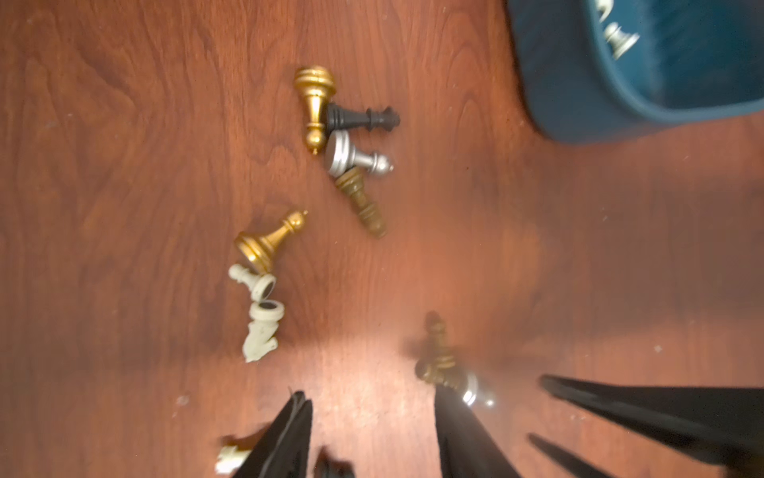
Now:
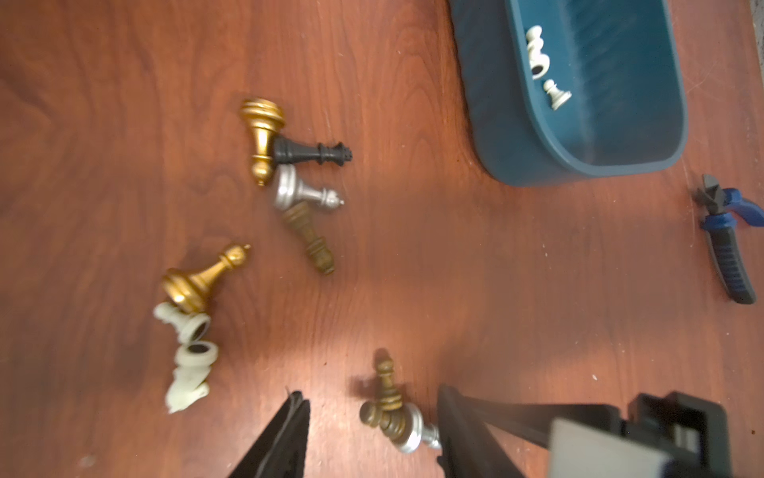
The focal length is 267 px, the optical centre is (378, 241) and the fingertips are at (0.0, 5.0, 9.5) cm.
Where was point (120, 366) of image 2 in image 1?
[203, 320]
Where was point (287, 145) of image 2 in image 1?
[339, 111]
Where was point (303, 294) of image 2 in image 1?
[357, 258]
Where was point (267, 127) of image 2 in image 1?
[320, 94]
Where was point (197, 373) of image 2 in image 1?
[268, 327]
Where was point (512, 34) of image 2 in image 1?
out of view
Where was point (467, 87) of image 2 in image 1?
[518, 40]
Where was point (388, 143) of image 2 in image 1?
[434, 106]
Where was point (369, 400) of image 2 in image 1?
[423, 359]
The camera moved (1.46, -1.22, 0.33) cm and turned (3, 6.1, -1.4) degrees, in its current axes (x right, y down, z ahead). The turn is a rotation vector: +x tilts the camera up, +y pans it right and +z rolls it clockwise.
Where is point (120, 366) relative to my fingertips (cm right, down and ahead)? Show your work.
Same point in image 1: (203, 320)
Lens distortion: small
With the camera's turn undone = (203, 320) rotated by (-3, -6.1, 1.4) degrees = (153, 338)
Shift in x = 153 - 120 = 33 px
Pixels from centre = 153 - 378 = -225 px
Depth = (focal length × move right - pixels from centre × move ahead) / shift = (267 × 1.46 - (-225) × 0.33) / 33 = (389.82 - (-74.25)) / 33 = 464.07 / 33 = 14.1 cm
Right of the camera ≈ -13.6 cm
Down from the camera ≈ 6.2 cm
Offset = (right, down, depth) - fingertips = (-13.6, 6.2, 14.1) - (0.0, 5.0, 9.5) = (-13.6, 1.2, 4.6) cm
Between the fingers? no
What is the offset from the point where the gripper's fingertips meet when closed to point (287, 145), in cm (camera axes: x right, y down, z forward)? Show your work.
Same point in image 1: (339, 111)
Lens distortion: small
With the camera's turn undone = (339, 111) rotated by (-3, -6.1, 1.4) degrees = (314, 124)
Shift in x = 314 - 287 = 27 px
Pixels from centre = 314 - 378 = -64 px
Depth = (focal length × move right - pixels from centre × move ahead) / shift = (267 × 1.46 - (-64) × 0.33) / 27 = (389.82 - (-21.12)) / 27 = 410.94 / 27 = 15.2 cm
Right of the camera ≈ -5.2 cm
Down from the camera ≈ -5.1 cm
Offset = (right, down, depth) - fingertips = (-5.2, -5.1, 15.2) - (0.0, 5.0, 9.5) = (-5.2, -10.1, 5.7) cm
Between the fingers? no
